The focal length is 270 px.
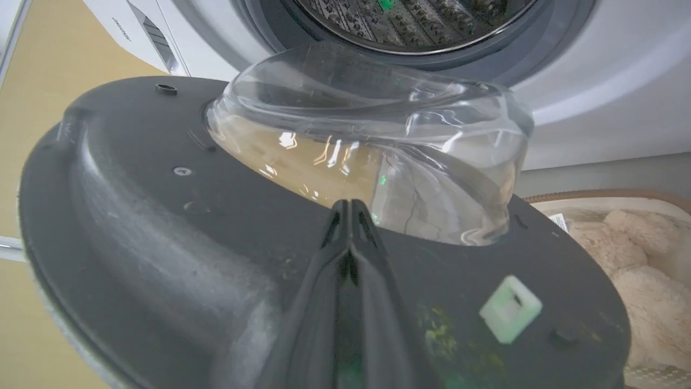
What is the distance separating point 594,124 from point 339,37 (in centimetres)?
39.2

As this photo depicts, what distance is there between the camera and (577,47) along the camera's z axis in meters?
0.241

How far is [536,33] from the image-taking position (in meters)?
0.245

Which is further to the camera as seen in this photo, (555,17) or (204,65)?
(204,65)

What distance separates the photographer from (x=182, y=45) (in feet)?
1.159

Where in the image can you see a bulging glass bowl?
(378,146)

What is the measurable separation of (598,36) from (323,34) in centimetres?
34.9

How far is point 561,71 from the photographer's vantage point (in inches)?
10.77

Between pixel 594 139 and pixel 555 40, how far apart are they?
0.218 m

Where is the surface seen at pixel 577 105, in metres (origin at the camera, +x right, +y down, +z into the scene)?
(0.281, -0.105, 0.311)

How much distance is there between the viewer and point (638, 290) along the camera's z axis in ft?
0.993

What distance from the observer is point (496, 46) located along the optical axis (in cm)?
31.0

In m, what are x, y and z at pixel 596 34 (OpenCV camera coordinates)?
(0.222, -0.139, 0.222)

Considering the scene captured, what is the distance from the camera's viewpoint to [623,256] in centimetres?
34.6

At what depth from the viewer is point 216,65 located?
0.382 metres

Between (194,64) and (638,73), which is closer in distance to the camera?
(638,73)

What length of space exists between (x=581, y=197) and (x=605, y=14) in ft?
0.837

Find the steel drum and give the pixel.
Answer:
(411, 16)

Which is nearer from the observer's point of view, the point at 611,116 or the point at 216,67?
the point at 611,116
